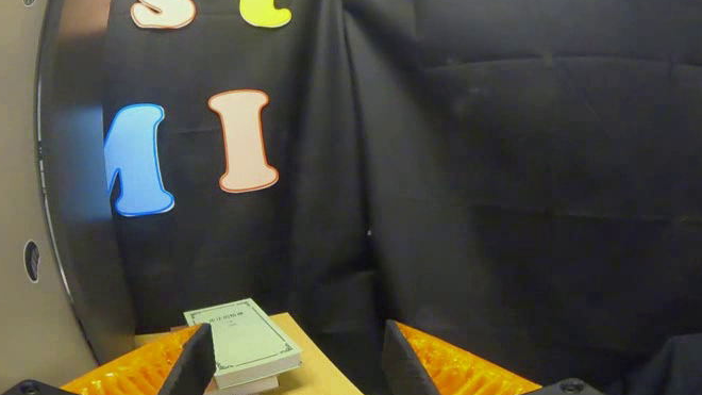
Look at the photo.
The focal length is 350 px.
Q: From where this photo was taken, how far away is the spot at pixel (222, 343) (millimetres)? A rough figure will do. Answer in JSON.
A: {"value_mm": 535}
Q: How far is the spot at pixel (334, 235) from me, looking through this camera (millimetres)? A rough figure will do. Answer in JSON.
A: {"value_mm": 927}
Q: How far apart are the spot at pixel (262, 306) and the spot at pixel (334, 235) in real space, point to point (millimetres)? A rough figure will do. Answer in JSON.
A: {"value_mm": 304}
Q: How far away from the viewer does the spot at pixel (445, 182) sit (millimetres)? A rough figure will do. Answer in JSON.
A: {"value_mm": 750}
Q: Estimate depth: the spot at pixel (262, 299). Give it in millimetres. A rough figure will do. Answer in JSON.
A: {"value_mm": 879}
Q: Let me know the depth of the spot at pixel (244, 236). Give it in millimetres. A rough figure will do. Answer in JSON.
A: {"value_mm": 841}
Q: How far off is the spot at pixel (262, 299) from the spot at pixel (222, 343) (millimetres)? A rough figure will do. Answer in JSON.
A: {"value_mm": 345}
